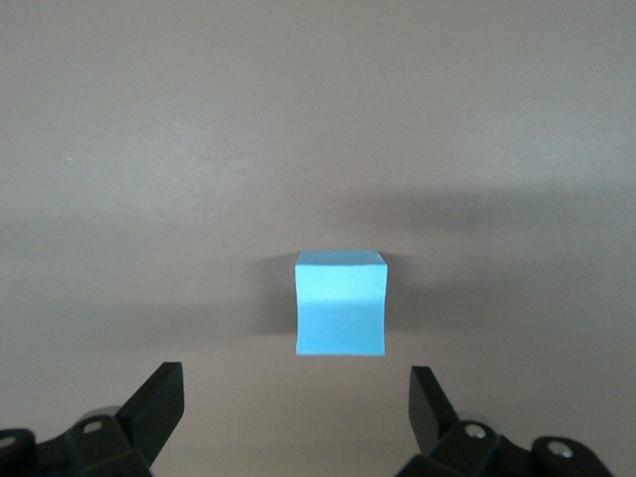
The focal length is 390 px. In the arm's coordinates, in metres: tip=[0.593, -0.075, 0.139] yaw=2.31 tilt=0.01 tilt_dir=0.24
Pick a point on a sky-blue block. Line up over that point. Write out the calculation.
Sky-blue block: pixel (341, 283)
Where the gripper would land: (306, 326)
Error right in the image ≈ 0.024 m
Error up in the image ≈ 0.027 m
Image right, in the arm's axes = (cos(yaw), sin(yaw)) = (cos(2.31), sin(2.31)) = (-0.674, 0.739)
Image up, in the arm's axes = (-sin(yaw), cos(yaw)) = (-0.739, -0.674)
Move = error right × image right + error up × image up = 0.024 × (-0.674, 0.739) + 0.027 × (-0.739, -0.674) = (-0.036, 0.000) m
Goal = tip + move = (0.593, -0.075) + (-0.036, 0.000) = (0.557, -0.075) m
Length of the move = √((-0.036)² + 0.000²) = 0.036 m
Already lined up (within 0.02 m)? 0.036 ≥ 0.02, so no
